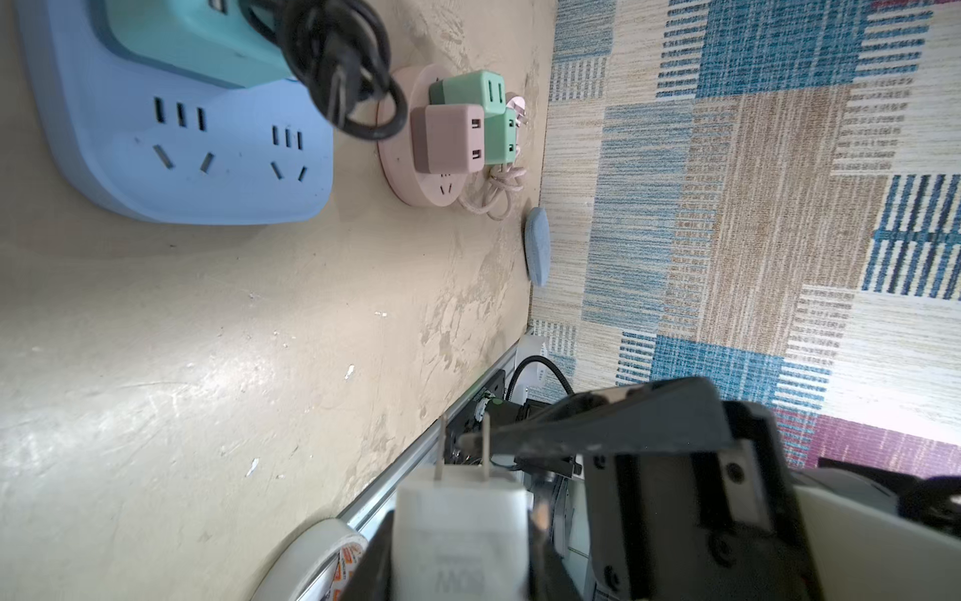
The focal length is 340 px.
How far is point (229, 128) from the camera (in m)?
0.13
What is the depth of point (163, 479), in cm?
15.7
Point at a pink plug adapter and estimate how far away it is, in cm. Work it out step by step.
Pixel: (445, 126)
Opposite edges: (412, 138), (484, 138)
Size in the image = 484 - 412 = 72 px
Real size ≈ 5.4 cm
Distance = focal length * real size / size in the image = 340 * 5.4 / 72 = 25.5 cm
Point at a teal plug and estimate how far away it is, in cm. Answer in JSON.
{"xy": [502, 123], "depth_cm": 28.1}
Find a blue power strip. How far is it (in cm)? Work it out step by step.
Pixel: (175, 148)
Opposite edges: (127, 216), (182, 75)
Size in the image = sqrt((182 - 127)^2 + (216 - 75)^2) = 151 px
Real size ≈ 4.9 cm
Distance = focal length * real size / size in the image = 340 * 4.9 / 151 = 11.0 cm
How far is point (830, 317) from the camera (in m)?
0.53
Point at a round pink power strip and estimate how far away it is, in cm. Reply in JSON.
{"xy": [418, 189], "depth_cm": 26.9}
